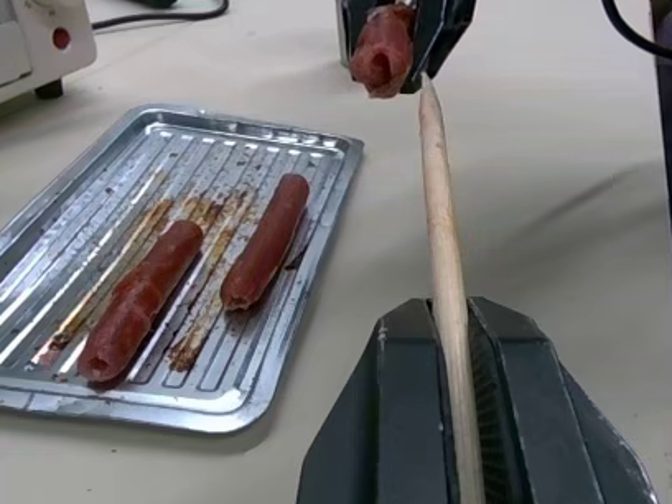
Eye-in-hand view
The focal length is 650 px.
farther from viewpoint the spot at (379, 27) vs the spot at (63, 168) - The spot at (63, 168).
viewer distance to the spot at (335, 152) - 14.4in.
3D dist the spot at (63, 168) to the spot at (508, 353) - 13.7in.
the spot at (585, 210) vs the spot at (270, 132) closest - The spot at (585, 210).
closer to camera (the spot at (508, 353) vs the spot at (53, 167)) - The spot at (508, 353).
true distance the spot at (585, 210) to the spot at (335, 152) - 5.4in.
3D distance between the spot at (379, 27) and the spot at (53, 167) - 10.6in.
